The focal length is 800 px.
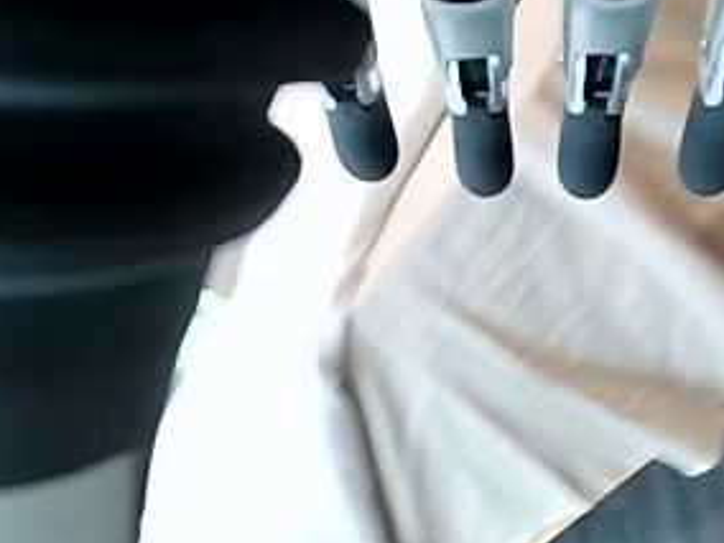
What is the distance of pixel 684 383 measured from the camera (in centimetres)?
58.4

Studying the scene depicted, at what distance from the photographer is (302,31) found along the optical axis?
2.64 inches

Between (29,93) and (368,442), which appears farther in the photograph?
(368,442)

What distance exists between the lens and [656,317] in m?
0.563

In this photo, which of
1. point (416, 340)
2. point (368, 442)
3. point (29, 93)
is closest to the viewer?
point (29, 93)

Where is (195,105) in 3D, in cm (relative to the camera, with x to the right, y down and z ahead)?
(-1.3, -1.3, 6.6)

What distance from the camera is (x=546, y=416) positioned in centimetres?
63.8

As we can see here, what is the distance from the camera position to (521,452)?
2.184 feet

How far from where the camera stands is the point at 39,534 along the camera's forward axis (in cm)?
8.1

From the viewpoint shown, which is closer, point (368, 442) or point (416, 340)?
point (416, 340)

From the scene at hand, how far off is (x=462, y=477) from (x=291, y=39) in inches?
26.42

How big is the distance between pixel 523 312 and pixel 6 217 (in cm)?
54.2

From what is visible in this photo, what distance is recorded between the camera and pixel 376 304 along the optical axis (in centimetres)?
62.0

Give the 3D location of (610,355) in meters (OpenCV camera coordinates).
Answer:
(0.187, 0.063, 0.583)

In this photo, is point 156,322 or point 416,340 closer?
point 156,322

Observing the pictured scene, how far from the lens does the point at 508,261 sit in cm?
57.3

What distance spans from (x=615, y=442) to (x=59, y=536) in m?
0.619

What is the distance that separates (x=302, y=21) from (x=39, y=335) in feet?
0.109

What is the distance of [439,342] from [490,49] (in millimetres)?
484

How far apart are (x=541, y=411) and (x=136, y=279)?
0.600 meters

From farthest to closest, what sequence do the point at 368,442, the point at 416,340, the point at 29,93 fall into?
1. the point at 368,442
2. the point at 416,340
3. the point at 29,93

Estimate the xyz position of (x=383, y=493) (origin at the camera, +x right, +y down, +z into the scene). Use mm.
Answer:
(20, 198, 713)

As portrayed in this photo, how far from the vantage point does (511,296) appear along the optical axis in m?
0.582
